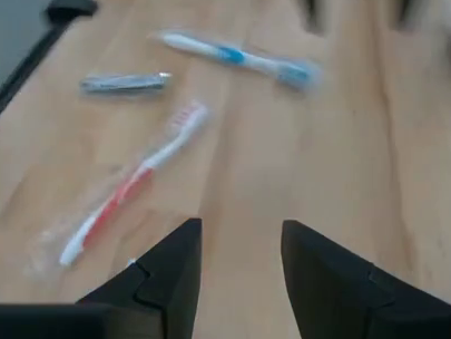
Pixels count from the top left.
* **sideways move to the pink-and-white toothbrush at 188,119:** left by 3.2 cm
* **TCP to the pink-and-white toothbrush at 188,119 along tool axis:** 19.9 cm
